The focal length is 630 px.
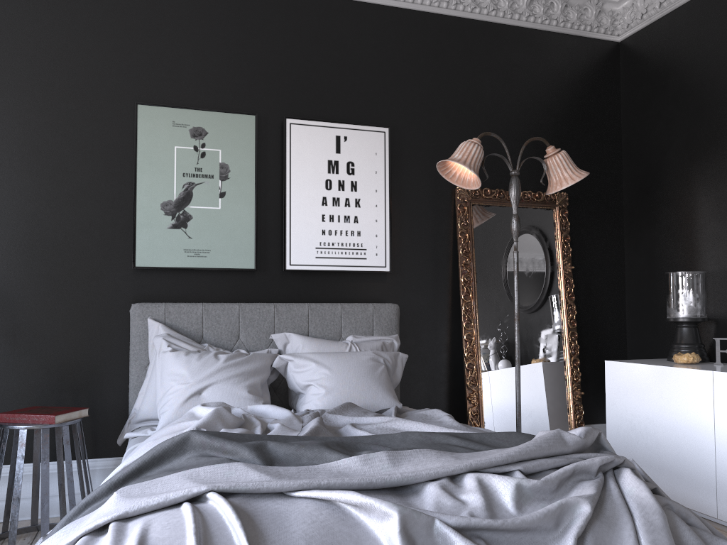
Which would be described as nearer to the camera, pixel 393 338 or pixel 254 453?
pixel 254 453

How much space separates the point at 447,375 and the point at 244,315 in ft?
5.25

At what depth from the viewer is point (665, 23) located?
4.86m

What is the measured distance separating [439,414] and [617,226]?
285 cm

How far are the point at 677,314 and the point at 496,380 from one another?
1.32m

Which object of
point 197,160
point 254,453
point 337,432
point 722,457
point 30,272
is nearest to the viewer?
point 254,453

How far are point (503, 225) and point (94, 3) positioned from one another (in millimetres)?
3224

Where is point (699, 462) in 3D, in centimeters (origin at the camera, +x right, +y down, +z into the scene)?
(198, 105, 371)

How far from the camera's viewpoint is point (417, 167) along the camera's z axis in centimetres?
471

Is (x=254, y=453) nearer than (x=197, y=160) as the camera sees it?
Yes

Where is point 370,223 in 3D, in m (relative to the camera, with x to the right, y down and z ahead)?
(0.05, -0.44, 4.52)

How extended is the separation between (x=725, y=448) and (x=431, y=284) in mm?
2131

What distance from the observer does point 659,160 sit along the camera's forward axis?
193 inches

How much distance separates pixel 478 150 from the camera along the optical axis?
13.2ft

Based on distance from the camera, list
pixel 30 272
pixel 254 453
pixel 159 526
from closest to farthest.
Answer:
pixel 159 526
pixel 254 453
pixel 30 272

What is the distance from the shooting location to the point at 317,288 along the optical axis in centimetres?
443

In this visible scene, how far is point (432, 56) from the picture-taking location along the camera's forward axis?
15.7 ft

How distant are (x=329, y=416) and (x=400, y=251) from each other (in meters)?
1.84

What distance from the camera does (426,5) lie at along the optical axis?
15.6ft

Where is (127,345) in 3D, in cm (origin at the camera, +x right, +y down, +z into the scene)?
(-151, 38, 402)

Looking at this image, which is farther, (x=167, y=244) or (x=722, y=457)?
(x=167, y=244)

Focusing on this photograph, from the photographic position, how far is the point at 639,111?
5116 mm

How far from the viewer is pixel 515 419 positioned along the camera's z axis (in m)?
4.66
